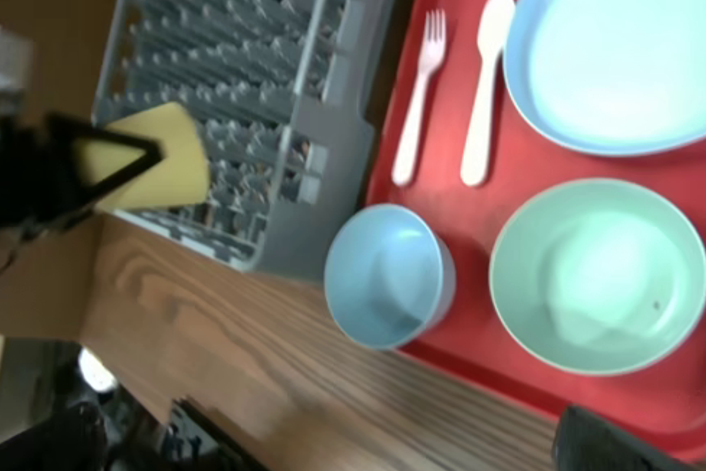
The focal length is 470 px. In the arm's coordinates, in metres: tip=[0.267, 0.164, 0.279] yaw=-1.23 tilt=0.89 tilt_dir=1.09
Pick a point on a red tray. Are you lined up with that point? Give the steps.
Red tray: at (685, 402)
Spot straight below the gripper: (592, 368)
Offset right in the picture ≈ 0.039 m
Offset up in the picture ≈ -0.020 m
Picture right, in the arm's axes = (cos(yaw), sin(yaw)) = (cos(-1.23), sin(-1.23)) = (0.334, -0.942)
Picture up, in the arm's axes = (-sin(yaw), cos(yaw)) = (0.942, 0.334)
Move = offset right · picture right + offset up · picture up = 0.039 · (0.334, -0.942) + (-0.020) · (0.942, 0.334) = (-0.006, -0.043) m
Goal = tip + move = (0.267, 0.164) + (-0.006, -0.043) = (0.261, 0.121) m
Length of the move = √((-0.006)² + (-0.043)²) = 0.043 m
Lined up (within 0.02 m)? 0.043 ≥ 0.02, so no
